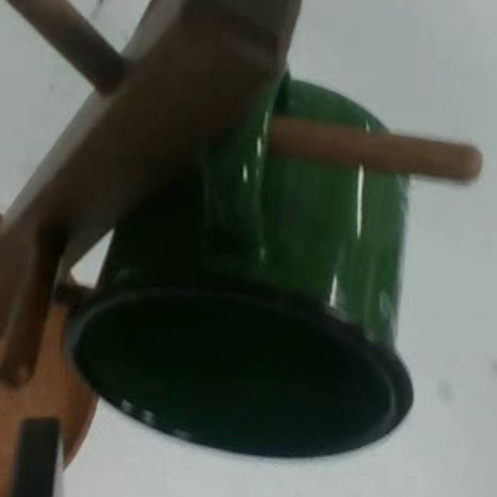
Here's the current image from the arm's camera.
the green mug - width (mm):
69
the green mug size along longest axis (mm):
106
